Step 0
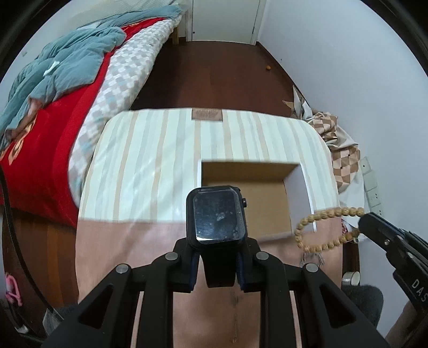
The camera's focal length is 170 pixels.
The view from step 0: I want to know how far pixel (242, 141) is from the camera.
35.5 centimeters.

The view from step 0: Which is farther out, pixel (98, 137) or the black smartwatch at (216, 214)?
Pixel (98, 137), it's more distant.

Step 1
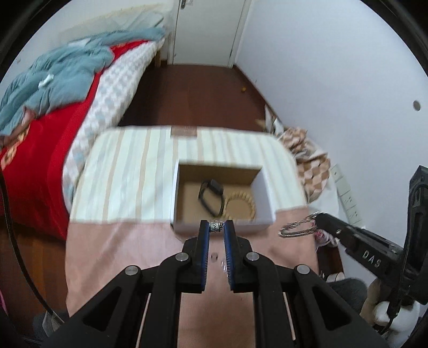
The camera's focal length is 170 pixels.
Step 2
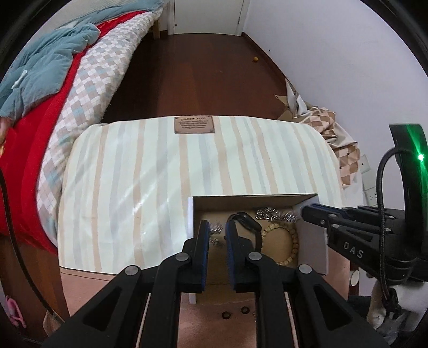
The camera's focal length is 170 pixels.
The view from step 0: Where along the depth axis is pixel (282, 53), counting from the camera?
Roughly 118.8 centimeters from the viewpoint.

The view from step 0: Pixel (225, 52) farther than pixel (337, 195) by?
It's 111.6 centimeters deeper.

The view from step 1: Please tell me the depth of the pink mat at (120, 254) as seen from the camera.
Its depth is about 25.7 centimeters.

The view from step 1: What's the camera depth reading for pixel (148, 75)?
153.6 centimeters.

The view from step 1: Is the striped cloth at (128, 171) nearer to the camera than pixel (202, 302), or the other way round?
Pretty sure it's pixel (202, 302).

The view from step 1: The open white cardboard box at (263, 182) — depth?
32.6 centimeters from the camera.

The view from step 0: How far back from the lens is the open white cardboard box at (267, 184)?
31.6 centimeters or so.

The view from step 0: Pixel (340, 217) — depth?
Roughly 30.4 centimeters from the viewpoint.

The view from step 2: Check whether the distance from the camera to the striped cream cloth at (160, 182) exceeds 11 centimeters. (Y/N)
Y.

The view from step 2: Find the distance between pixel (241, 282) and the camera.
Close to 6.2 centimeters.

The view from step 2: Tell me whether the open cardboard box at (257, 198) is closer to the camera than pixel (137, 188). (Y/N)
Y.

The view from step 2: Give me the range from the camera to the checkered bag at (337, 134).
Around 62.9 centimeters.

